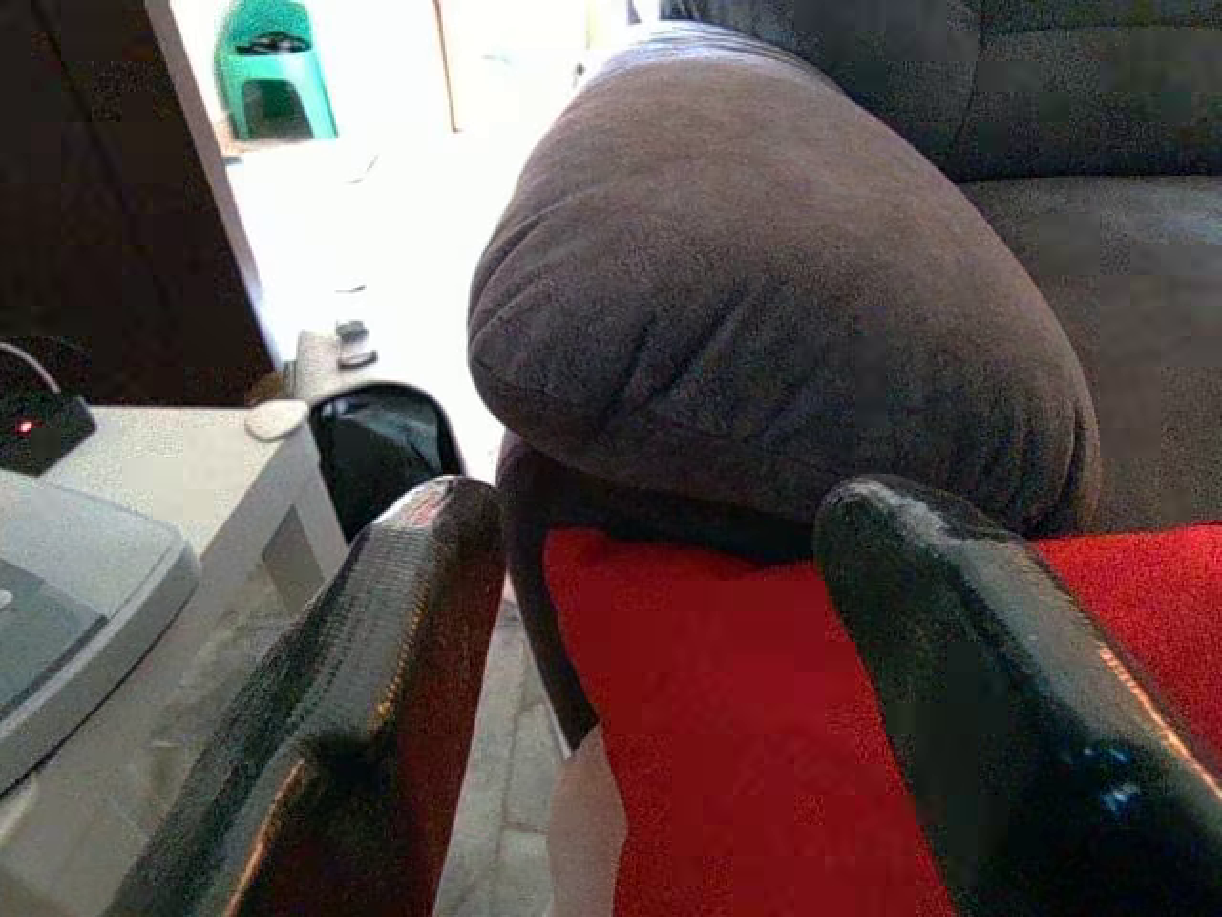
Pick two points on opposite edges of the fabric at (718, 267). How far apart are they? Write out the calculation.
True size ≈ 22.6 cm
Opposite edges: (502, 223), (1066, 340)
Apparent size = √((1066 - 502)² + (340 - 223)²) = 576 px
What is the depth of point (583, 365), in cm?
26.5
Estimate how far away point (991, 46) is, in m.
0.68
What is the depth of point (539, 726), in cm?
80.9
